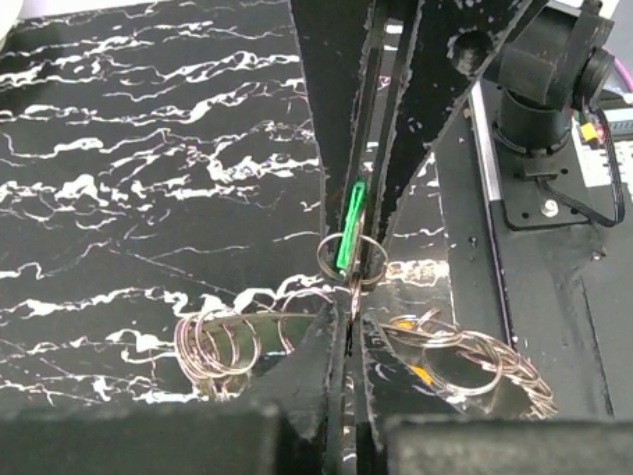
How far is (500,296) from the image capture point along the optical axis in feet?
1.395

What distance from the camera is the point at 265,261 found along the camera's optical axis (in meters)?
0.475

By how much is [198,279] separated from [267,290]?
64 millimetres

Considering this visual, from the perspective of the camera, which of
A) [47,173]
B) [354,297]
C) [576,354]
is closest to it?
[354,297]

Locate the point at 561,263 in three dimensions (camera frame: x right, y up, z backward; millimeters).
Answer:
(197, -21, -421)

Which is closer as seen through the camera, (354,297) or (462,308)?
(354,297)

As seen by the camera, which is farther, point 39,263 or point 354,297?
point 39,263

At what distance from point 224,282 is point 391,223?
35.4 cm

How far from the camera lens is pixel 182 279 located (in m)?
0.482

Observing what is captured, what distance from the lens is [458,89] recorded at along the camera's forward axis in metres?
0.107

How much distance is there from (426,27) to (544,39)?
0.310 m

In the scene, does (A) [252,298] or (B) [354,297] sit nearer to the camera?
(B) [354,297]

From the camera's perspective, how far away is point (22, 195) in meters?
0.560

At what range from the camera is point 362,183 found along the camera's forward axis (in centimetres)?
13.1

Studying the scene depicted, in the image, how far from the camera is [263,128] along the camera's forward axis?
1.790 ft

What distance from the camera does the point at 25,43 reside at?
2.205ft

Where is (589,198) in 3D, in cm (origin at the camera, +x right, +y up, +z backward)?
(22.8, 3.3, -43.7)

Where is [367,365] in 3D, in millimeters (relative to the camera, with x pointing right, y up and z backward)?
(9, -23, -98)

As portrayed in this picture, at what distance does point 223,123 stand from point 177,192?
88 millimetres

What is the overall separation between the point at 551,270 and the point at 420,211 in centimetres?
12.0

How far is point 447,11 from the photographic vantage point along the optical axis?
0.095 metres

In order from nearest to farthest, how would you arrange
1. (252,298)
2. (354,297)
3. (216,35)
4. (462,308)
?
(354,297)
(462,308)
(252,298)
(216,35)

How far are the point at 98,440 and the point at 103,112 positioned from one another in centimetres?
61.6
